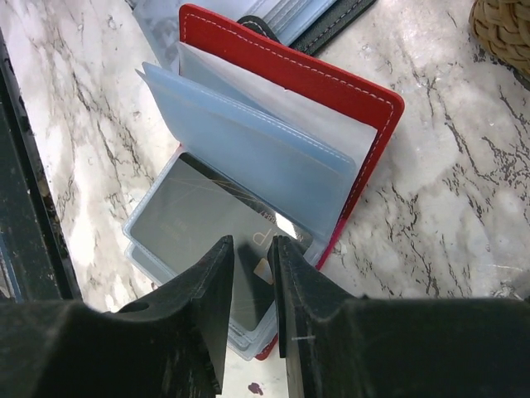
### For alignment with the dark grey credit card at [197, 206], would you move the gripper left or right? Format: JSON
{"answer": "left"}

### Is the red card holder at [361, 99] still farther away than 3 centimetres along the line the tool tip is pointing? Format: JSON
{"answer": false}

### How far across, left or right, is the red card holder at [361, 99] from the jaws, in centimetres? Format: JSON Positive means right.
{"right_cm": 3.8}

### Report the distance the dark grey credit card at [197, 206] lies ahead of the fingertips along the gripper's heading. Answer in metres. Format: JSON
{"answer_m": 0.025}

